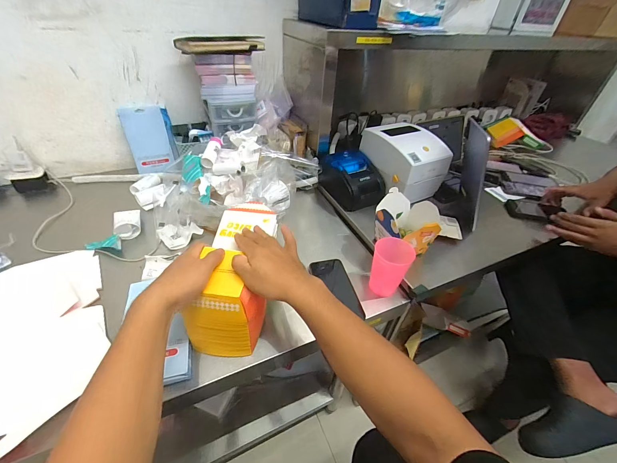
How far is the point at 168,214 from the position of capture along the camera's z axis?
0.666 metres

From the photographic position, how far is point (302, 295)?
373 millimetres

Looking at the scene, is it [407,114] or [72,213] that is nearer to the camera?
[72,213]

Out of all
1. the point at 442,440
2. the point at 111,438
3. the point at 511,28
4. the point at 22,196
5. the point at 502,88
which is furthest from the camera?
the point at 502,88

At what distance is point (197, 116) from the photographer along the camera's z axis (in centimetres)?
93.1

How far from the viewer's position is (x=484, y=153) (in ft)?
2.049

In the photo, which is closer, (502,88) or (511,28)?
(511,28)

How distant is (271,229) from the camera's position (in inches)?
20.69

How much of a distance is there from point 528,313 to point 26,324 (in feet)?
4.032

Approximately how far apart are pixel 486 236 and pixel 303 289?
0.832 metres

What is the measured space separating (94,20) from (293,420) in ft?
4.633

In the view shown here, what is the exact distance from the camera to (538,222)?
74.4cm

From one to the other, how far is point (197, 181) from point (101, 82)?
469 mm

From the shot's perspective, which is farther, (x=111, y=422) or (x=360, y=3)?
(x=360, y=3)

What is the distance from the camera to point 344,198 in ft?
2.547

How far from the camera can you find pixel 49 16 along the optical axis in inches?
26.89

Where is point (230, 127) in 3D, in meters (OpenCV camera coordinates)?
(-0.232, -0.308, 0.823)

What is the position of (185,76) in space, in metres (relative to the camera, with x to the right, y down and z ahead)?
(-0.382, -0.481, 0.859)

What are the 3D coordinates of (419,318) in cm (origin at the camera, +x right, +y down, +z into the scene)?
(47.0, 36.7, 116.8)

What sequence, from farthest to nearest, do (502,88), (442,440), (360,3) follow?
(502,88), (360,3), (442,440)

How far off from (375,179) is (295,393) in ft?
2.820

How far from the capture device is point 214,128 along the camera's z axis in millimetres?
827

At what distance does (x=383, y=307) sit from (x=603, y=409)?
2.297ft
